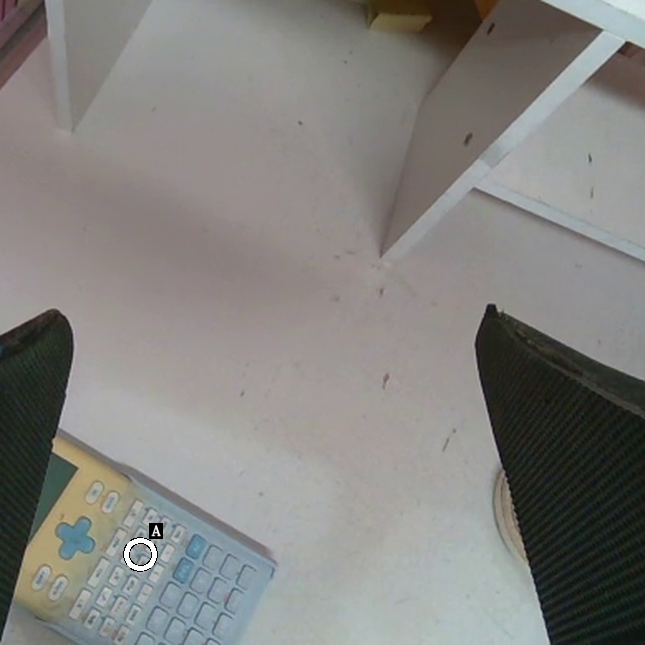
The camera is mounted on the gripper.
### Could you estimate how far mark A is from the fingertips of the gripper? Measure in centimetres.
~25.2 centimetres

